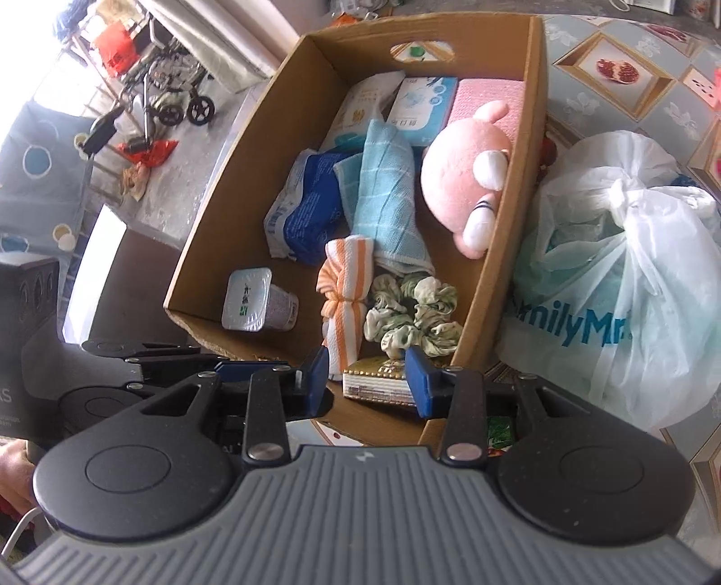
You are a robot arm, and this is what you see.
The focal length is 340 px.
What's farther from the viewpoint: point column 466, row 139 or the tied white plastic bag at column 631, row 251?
point column 466, row 139
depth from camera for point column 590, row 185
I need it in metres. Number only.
0.185
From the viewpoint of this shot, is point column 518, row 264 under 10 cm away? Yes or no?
No.
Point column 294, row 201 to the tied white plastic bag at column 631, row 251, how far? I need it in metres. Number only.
0.319
